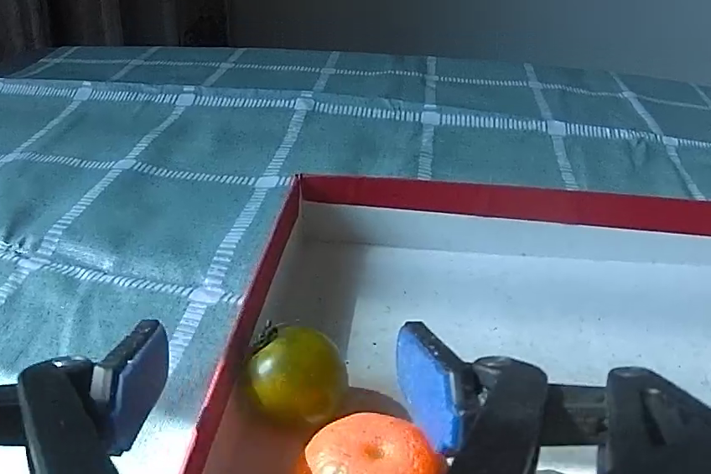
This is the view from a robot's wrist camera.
**Now determine: the orange located at (x=366, y=465) or the red box located at (x=567, y=204), which is farther from the camera?
[A] the red box
[B] the orange**
[A]

**How wide do my fingers need to spread to hold the green tomato located at (x=298, y=383)?
[A] 6.4 centimetres
[B] 12.8 centimetres
[C] 3.2 centimetres**
[C]

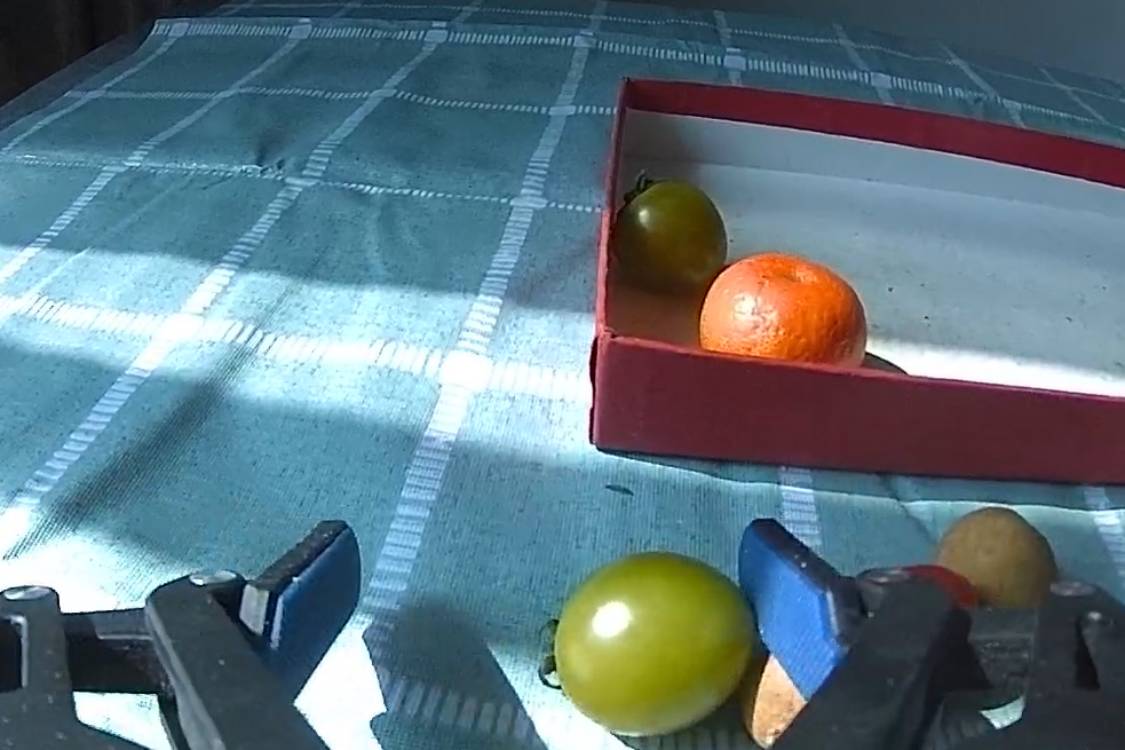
**Now determine: the red shallow box located at (x=918, y=411) or the brown round fruit located at (x=995, y=557), which is farther from the camera?
[A] the brown round fruit
[B] the red shallow box**
[B]

**How wide do my fingers need to spread to hold the dark green tomato located at (x=668, y=236)?
[A] 6.8 centimetres
[B] 3.4 centimetres**
[B]

